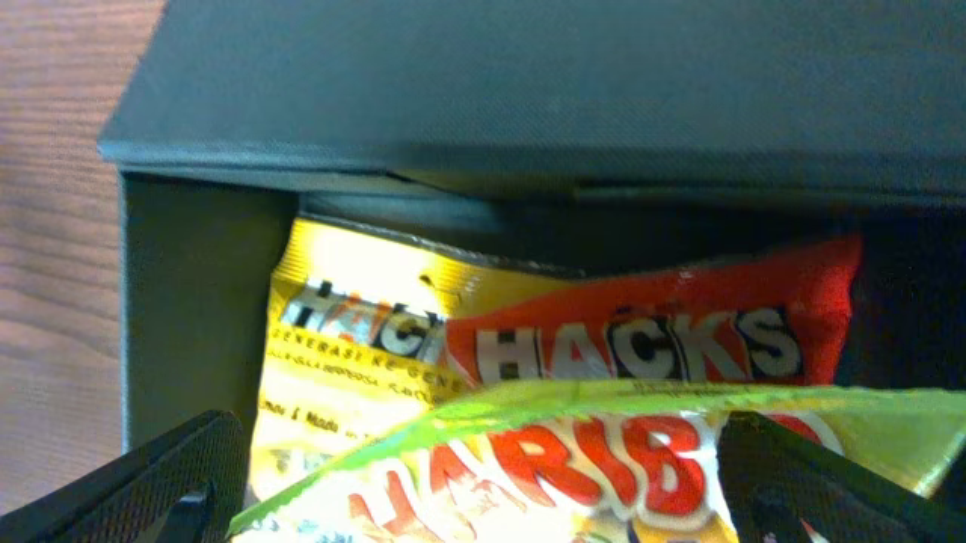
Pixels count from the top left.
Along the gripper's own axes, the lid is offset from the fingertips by 0.050 m right, 0.063 m up and 0.025 m forward.
